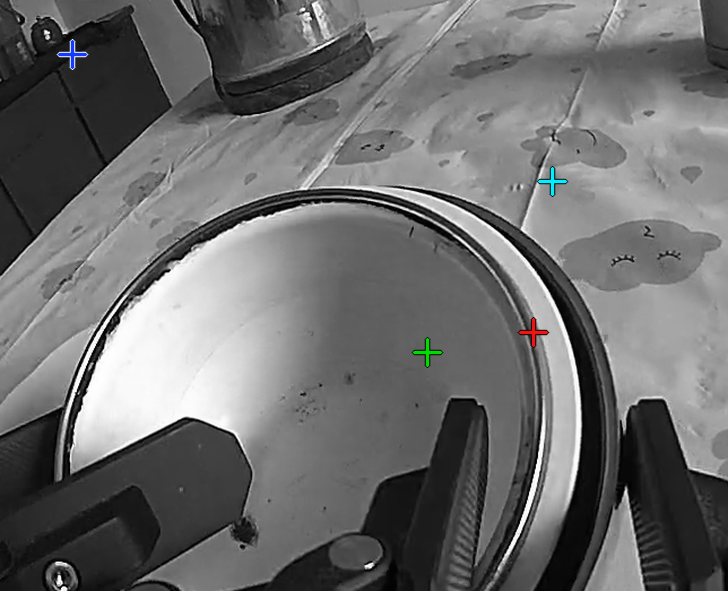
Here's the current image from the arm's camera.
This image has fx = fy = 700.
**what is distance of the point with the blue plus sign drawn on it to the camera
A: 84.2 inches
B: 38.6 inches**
A

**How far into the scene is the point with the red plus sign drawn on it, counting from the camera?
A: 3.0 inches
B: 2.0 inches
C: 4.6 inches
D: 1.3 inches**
C

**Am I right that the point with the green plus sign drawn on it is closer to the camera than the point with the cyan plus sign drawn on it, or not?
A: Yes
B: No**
A

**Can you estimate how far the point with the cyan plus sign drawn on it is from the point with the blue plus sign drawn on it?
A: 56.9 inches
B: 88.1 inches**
B

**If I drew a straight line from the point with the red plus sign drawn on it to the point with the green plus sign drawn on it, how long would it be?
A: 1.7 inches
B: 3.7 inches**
A

